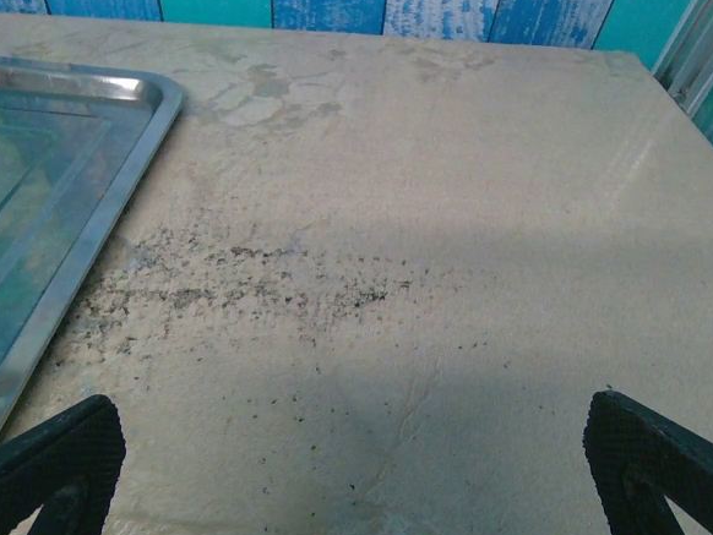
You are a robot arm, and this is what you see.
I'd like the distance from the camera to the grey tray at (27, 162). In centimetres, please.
Roughly 26.1 centimetres.
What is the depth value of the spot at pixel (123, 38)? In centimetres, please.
The camera is 36.2 centimetres from the spot at pixel (123, 38).
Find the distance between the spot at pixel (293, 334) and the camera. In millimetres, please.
The spot at pixel (293, 334) sits about 205 millimetres away.
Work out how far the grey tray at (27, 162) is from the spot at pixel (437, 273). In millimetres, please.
Around 233 millimetres, point to point.
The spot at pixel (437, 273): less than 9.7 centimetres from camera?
no
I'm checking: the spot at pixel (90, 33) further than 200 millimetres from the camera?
yes
